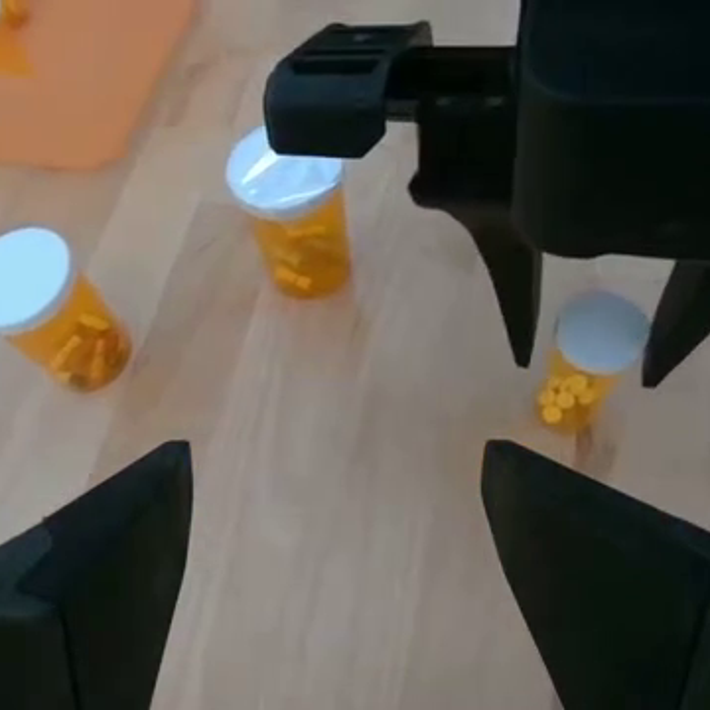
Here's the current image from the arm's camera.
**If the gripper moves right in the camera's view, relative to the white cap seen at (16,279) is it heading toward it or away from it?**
away from it

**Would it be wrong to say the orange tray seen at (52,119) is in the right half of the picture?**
yes

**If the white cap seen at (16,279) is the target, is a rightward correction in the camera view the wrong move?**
yes

